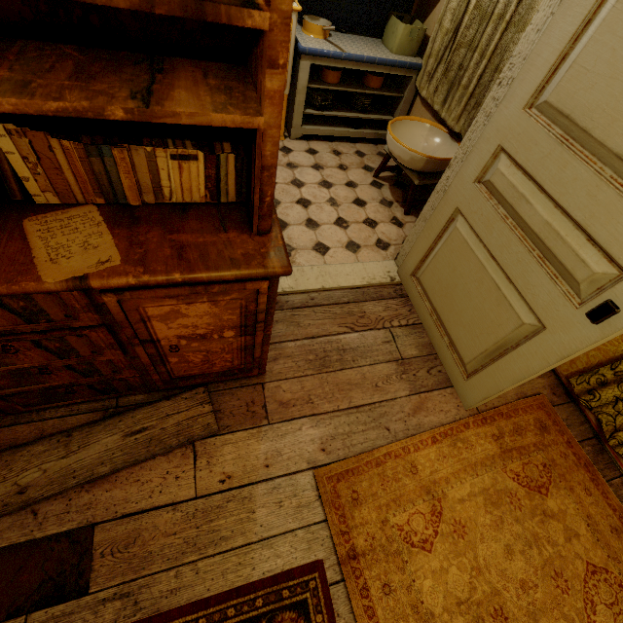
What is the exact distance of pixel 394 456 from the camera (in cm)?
169

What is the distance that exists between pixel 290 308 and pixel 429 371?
3.33ft

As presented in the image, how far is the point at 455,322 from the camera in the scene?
1916 mm

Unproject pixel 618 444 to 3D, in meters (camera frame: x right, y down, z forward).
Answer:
(1.76, 0.76, 1.79)

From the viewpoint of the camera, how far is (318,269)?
2.34 metres

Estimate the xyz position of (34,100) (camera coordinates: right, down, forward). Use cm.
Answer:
(-58, -44, 65)

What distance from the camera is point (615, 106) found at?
1.08 m

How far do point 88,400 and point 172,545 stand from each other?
802 millimetres

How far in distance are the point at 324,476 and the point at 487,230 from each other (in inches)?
59.8

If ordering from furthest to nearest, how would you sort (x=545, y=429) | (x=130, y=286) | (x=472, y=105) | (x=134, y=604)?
(x=472, y=105) > (x=545, y=429) > (x=134, y=604) > (x=130, y=286)

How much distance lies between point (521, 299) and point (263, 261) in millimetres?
1264

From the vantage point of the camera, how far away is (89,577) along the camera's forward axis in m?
1.25

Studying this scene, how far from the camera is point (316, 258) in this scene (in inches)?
96.0

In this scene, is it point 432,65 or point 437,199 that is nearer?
point 437,199

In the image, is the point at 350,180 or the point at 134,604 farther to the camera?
the point at 350,180

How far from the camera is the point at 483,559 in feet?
4.91

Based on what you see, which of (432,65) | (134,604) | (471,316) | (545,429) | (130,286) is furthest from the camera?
(432,65)

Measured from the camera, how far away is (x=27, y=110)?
66 centimetres

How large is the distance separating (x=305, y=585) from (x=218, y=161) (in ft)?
5.64

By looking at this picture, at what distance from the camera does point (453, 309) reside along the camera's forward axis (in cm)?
192

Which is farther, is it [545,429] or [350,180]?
[350,180]

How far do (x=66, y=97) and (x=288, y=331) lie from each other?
1.52m

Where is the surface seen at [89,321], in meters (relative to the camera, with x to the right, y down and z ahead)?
(-0.76, 0.04, 1.07)
